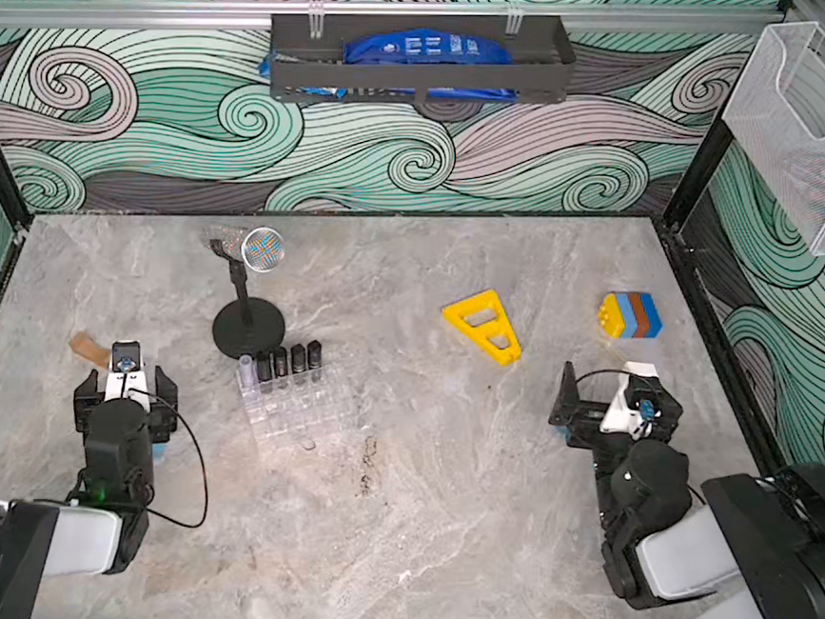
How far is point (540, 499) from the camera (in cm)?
91.3
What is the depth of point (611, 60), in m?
1.051
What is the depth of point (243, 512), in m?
0.898
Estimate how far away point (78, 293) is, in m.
1.127
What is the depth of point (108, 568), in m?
0.651
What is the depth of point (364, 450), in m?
0.947
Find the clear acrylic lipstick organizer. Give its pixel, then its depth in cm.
(282, 410), 95.6 cm
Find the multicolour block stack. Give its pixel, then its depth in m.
(620, 315), 1.071 m
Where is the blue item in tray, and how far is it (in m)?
(422, 45), 0.945 m
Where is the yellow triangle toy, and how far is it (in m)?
(485, 332), 1.057 m
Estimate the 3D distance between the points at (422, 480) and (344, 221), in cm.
49.2
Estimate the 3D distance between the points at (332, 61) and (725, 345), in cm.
78.0
